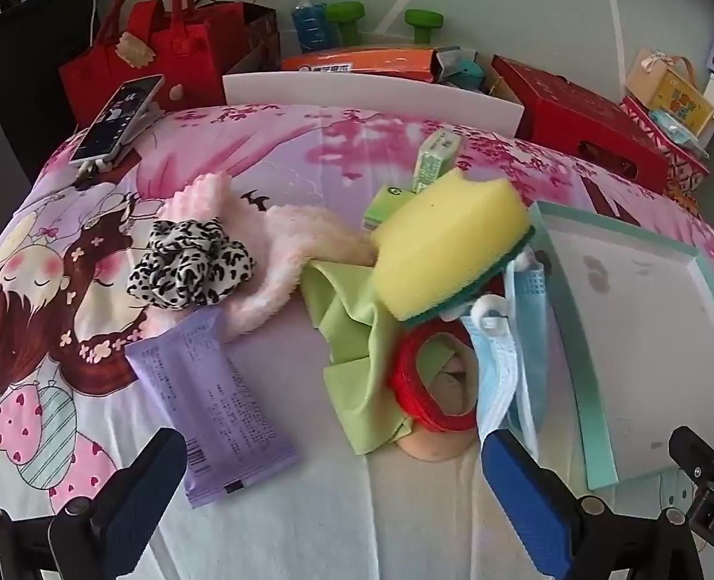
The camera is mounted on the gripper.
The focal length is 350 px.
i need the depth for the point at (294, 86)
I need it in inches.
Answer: 15.7 inches
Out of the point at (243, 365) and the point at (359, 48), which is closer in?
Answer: the point at (243, 365)
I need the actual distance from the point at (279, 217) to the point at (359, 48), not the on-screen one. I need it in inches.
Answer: 13.8 inches
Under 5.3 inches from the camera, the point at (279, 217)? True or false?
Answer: false
